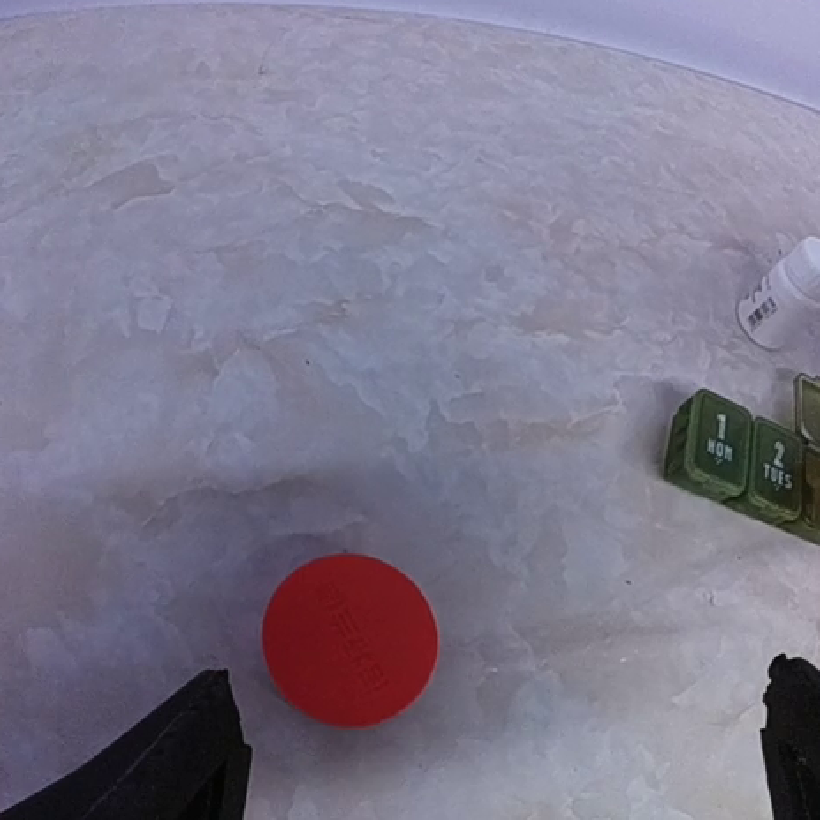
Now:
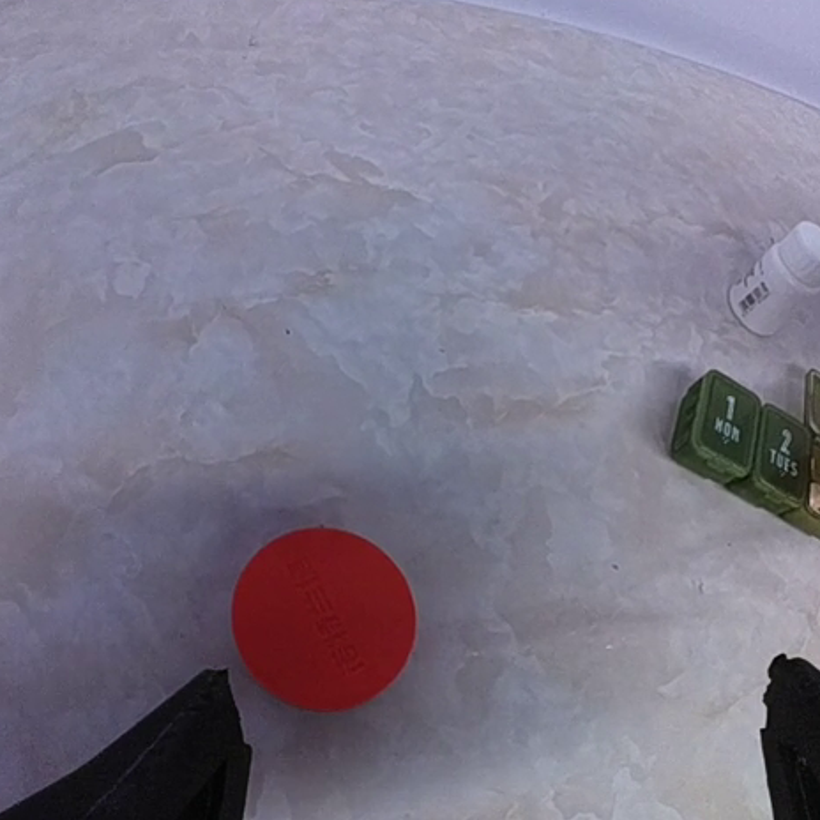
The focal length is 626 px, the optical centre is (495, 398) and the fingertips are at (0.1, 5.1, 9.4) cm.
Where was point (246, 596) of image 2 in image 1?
[276, 621]
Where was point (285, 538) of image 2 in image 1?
[311, 564]
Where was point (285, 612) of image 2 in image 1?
[313, 635]
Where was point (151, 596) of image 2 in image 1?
[183, 621]
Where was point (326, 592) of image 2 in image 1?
[352, 615]
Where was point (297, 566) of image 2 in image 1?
[324, 591]
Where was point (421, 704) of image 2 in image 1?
[444, 718]
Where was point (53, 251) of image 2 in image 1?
[75, 287]
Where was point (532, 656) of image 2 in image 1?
[549, 670]
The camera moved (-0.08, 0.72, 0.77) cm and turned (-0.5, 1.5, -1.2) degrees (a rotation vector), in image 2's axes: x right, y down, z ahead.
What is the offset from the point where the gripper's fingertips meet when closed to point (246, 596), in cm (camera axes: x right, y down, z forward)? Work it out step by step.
Match in image 1: (276, 621)
Lens distortion: too large to triangulate
Depth by eye ≈ 15.3 cm
Right of the camera ≈ -6.7 cm
Down from the camera ≈ 5.3 cm
Offset = (right, down, depth) - fingertips = (-6.7, 5.3, 15.3) - (0.1, 5.1, 9.4) = (-6.8, 0.2, 5.9) cm
Would closing now pinch that exact spot? no
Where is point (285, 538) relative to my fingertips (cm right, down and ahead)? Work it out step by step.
Match in image 1: (311, 564)
Lens distortion: too large to triangulate
Depth by eye ≈ 16.4 cm
Right of the camera ≈ -5.8 cm
Down from the camera ≈ 3.9 cm
Offset = (right, down, depth) - fingertips = (-5.8, 3.9, 16.4) - (0.1, 5.1, 9.4) = (-5.9, -1.2, 7.0) cm
Would closing now pinch that exact spot? no
